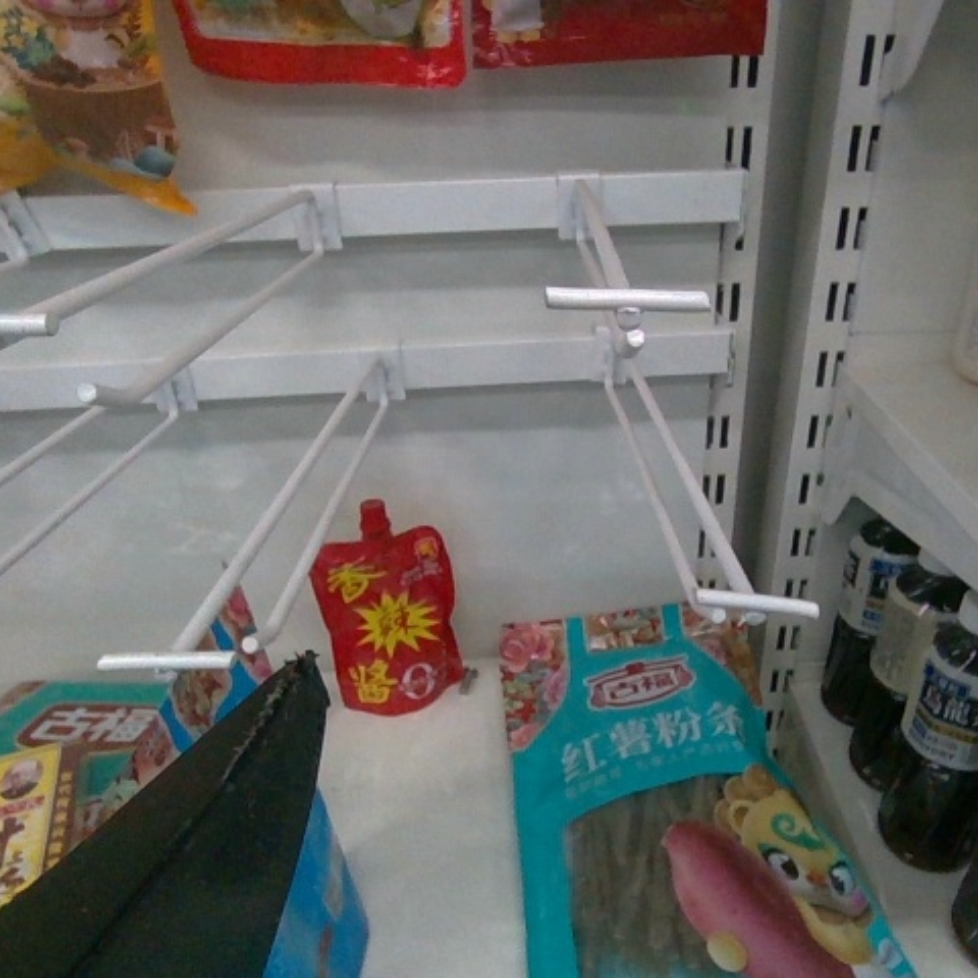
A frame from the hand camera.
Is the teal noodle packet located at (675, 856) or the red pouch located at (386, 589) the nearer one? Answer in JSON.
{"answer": "teal noodle packet"}
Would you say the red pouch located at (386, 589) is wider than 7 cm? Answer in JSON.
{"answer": true}
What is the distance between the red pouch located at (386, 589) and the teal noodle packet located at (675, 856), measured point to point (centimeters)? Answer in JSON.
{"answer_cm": 26.5}
